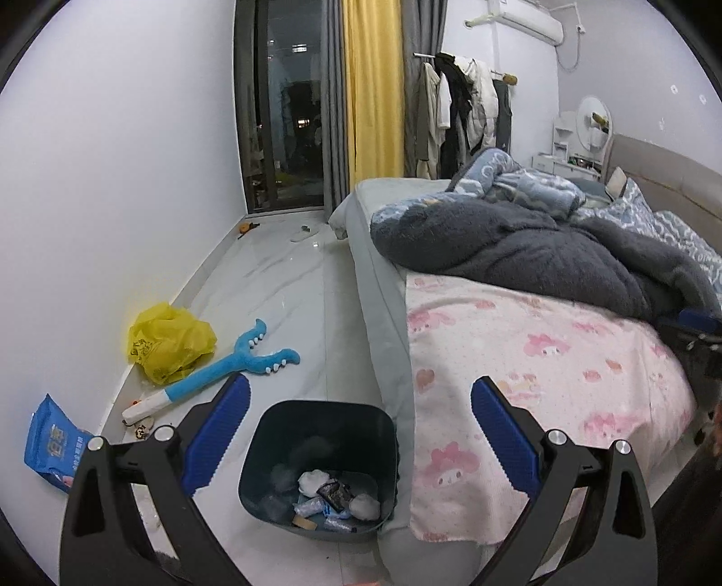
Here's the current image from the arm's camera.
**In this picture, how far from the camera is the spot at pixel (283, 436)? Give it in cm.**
About 45.3 cm

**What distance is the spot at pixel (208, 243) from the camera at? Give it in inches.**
About 58.4 in

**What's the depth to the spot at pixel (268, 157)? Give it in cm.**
About 205.3 cm

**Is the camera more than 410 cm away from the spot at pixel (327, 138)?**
No

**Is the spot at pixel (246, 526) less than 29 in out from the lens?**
Yes

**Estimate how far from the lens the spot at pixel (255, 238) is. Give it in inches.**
About 75.6 in

